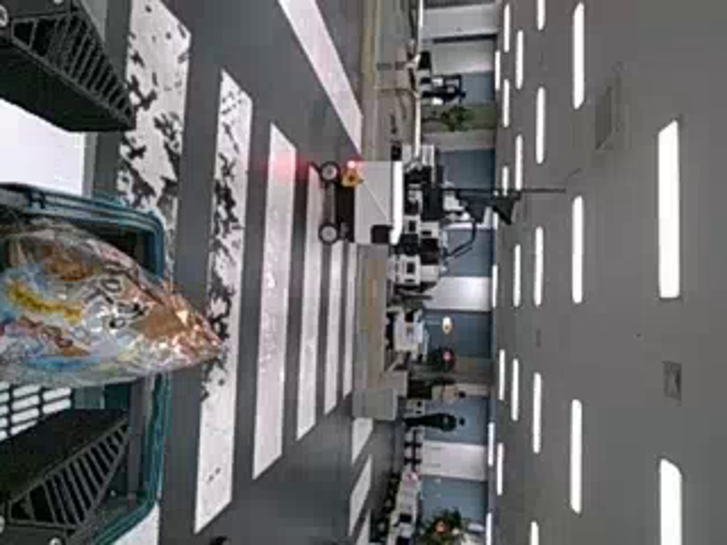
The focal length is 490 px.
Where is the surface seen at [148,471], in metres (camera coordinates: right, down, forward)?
(-0.143, 0.133, 0.315)

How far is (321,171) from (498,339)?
10175 millimetres

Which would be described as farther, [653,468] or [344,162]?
[344,162]

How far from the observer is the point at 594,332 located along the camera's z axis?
17.881 feet

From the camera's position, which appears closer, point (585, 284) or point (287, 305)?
point (287, 305)

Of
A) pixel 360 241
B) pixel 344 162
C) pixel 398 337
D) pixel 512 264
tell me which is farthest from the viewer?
pixel 512 264

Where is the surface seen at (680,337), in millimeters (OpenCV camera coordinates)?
(2146, 441, 3545)

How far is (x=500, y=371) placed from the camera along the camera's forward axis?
41.781ft

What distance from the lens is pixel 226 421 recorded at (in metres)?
2.569

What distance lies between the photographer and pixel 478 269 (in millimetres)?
15016

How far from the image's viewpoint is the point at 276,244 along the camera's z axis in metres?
3.284

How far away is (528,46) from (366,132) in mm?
5091

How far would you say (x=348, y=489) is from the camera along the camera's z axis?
6.360 m

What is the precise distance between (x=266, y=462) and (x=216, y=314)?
4.370 ft

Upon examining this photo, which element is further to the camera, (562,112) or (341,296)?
(562,112)

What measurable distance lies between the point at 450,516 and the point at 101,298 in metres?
11.496

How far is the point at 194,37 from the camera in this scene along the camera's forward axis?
6.943ft

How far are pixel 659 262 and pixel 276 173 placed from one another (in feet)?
9.509

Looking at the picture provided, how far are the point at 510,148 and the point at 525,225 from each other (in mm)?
2882

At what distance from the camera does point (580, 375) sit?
590.4cm

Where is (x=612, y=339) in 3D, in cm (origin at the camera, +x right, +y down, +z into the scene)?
(233.6, 63.4, 487.4)

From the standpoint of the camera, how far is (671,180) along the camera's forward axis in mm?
3744

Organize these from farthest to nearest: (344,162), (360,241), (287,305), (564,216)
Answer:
(564,216) → (344,162) → (360,241) → (287,305)
